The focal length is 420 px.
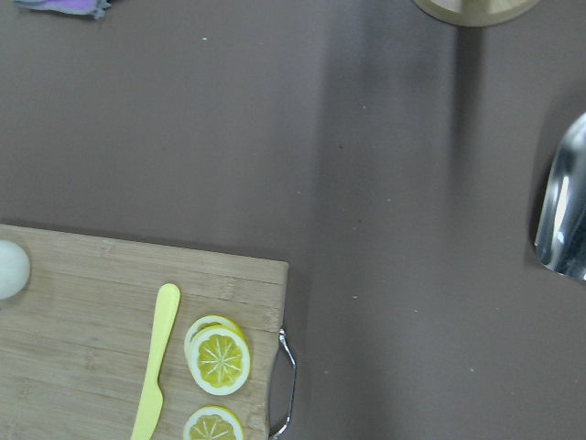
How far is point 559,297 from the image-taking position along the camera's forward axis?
0.367 meters

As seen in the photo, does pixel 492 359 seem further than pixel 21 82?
No

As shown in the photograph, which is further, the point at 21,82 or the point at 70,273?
the point at 21,82

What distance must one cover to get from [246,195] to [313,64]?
146mm

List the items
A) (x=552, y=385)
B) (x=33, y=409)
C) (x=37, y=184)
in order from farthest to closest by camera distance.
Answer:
1. (x=37, y=184)
2. (x=33, y=409)
3. (x=552, y=385)

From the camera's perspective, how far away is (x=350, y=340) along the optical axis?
0.396 metres

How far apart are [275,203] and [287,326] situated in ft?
0.395

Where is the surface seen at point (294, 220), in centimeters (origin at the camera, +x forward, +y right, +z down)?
(41.4, 0.0, 0.2)

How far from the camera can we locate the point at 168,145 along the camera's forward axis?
1.455 ft

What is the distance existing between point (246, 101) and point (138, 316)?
0.240 meters

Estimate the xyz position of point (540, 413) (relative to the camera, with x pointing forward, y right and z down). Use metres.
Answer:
(0.363, 0.212, 0.168)

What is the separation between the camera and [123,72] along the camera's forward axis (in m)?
0.459

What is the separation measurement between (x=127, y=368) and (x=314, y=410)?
0.608 ft

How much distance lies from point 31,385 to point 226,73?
37.7cm

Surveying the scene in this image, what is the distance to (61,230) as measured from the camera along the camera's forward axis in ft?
1.504

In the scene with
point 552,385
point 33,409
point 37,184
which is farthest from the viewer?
point 37,184

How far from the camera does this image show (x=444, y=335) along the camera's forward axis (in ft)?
1.253

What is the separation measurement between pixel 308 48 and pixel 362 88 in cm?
6.9

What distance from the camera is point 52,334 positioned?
0.431 metres

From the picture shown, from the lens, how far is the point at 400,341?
0.388m

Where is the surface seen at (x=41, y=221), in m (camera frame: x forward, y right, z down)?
(0.464, -0.277, 0.003)

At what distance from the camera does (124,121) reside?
1.492 ft

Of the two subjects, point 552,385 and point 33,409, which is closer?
point 552,385
